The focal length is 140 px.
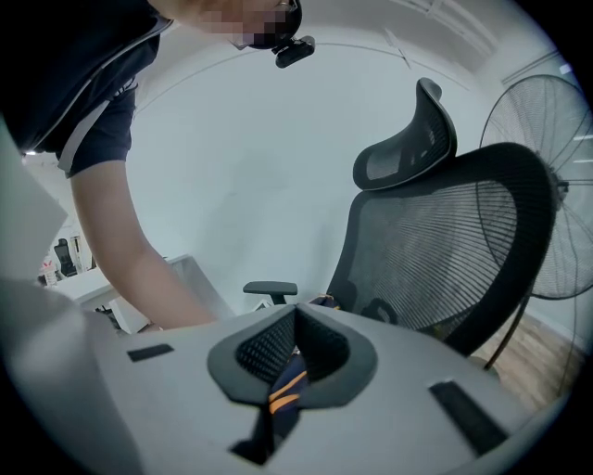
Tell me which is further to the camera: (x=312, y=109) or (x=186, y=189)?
(x=186, y=189)

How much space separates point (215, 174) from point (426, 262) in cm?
86.0

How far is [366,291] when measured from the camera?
31.4cm

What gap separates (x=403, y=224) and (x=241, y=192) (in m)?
0.660

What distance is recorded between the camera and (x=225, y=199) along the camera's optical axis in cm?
65.1

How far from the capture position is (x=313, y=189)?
62.7 cm

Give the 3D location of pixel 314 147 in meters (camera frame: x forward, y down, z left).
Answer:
(0.599, -0.434, -0.083)

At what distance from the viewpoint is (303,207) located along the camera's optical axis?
639 mm

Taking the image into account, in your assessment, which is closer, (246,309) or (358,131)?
(358,131)

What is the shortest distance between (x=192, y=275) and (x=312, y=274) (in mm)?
705

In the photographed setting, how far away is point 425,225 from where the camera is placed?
17.9 centimetres

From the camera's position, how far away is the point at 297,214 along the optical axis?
25.38 inches

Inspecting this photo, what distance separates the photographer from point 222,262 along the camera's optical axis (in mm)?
693

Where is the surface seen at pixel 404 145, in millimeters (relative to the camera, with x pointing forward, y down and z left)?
(215, -191, -221)

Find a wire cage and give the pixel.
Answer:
(576,183)

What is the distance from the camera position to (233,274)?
698 millimetres

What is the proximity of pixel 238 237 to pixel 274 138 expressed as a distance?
0.525 meters

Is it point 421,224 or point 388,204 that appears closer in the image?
point 421,224
